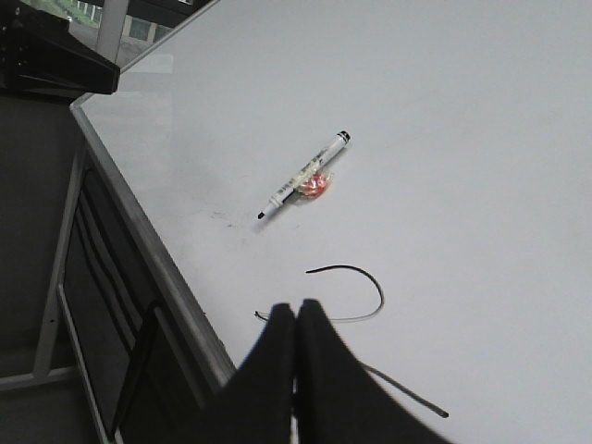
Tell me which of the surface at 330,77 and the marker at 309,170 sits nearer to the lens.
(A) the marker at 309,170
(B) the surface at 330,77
(A) the marker at 309,170
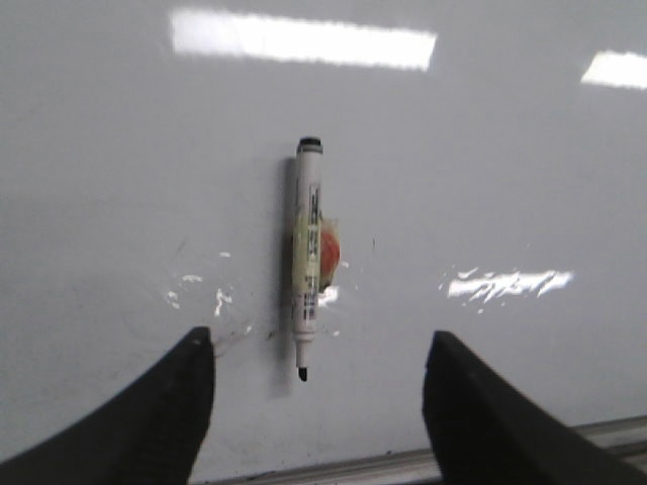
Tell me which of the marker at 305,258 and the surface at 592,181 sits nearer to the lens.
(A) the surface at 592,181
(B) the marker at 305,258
(B) the marker at 305,258
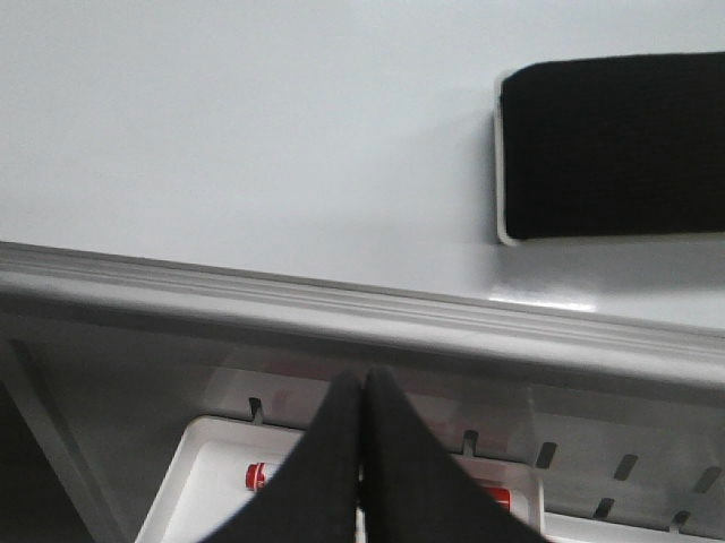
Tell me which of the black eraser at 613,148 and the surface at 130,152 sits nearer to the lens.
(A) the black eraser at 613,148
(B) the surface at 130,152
(A) the black eraser at 613,148
